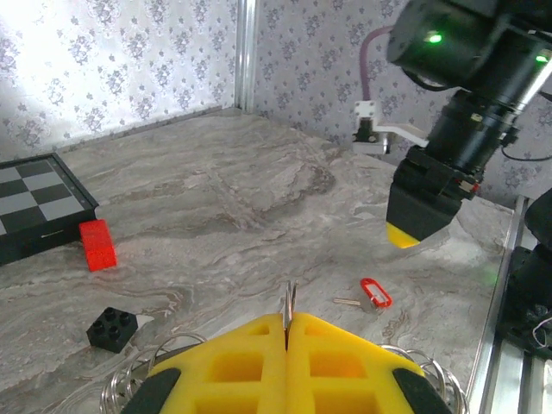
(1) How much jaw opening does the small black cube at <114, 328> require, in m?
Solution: 0.036 m
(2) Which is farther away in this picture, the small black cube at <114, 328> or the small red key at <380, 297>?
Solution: the small red key
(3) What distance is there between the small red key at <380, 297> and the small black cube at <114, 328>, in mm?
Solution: 287 mm
